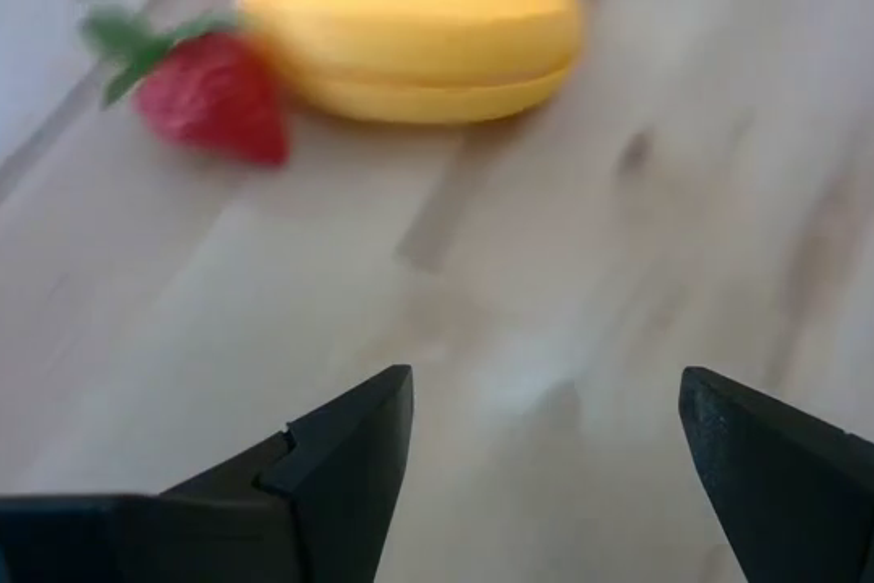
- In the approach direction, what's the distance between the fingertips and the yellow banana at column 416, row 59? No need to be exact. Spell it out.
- four centimetres
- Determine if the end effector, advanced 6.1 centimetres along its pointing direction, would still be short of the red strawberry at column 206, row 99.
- nope
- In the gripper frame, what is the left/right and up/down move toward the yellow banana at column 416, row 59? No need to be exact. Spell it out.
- three centimetres to the left and seven centimetres up
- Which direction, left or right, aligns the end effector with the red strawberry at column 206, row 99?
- left
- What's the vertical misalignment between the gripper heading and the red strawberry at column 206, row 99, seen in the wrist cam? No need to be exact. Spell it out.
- six centimetres up
